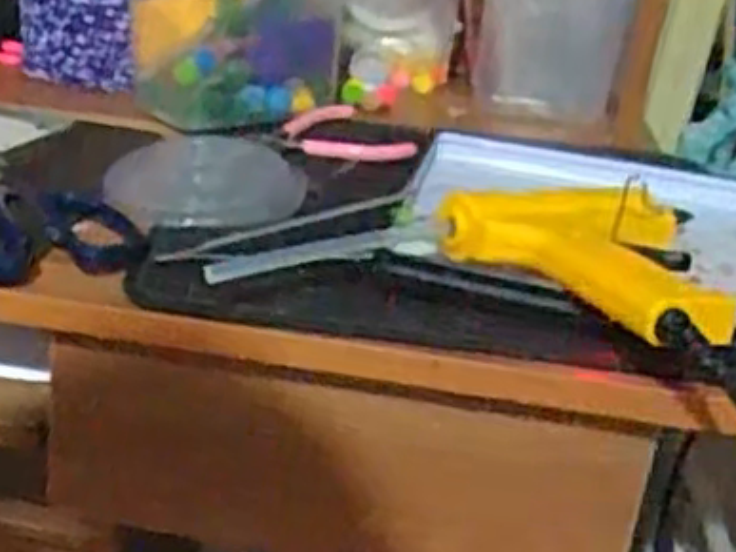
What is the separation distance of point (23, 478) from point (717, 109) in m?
0.57

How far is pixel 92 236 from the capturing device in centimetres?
50.6

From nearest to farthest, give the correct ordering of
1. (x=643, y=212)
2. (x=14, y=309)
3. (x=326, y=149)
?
(x=14, y=309), (x=643, y=212), (x=326, y=149)

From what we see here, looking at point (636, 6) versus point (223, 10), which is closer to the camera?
point (223, 10)

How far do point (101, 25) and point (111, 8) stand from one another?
0.01 m

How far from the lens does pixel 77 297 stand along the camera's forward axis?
0.47 meters

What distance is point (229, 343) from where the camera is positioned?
0.47m

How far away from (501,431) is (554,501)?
0.126 ft

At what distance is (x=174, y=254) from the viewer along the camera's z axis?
49.0 cm

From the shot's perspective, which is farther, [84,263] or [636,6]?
[636,6]

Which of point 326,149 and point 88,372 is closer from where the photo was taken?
point 88,372

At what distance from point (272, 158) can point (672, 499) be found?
482mm

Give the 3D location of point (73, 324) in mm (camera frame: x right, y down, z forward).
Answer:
(-128, 21, 468)

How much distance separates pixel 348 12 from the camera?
2.529 ft

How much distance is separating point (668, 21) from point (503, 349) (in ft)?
1.24

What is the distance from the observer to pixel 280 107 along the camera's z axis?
672 mm

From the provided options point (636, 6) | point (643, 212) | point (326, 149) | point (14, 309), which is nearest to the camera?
point (14, 309)

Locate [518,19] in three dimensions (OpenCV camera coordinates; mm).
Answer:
(100, -175, 766)

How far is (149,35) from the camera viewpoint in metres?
0.68

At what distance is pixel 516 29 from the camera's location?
772mm

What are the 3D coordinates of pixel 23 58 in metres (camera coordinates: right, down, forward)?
(-0.243, -0.153, 0.748)

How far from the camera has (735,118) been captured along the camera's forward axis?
772 mm

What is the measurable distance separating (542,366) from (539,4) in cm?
36.6
